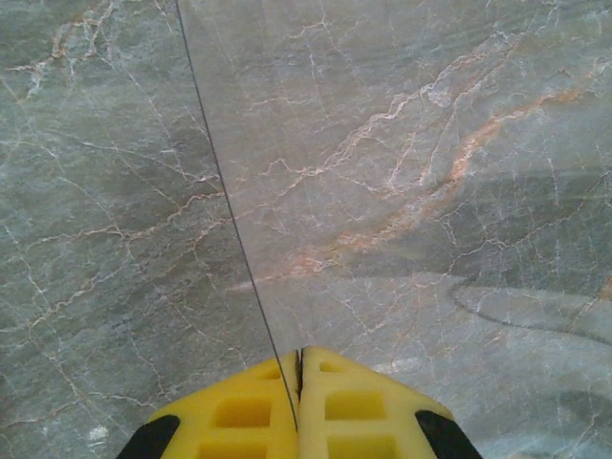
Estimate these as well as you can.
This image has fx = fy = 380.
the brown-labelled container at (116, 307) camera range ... No brown-labelled container in view
the grey tabletop at (96, 239) depth estimate ... 11.2 cm
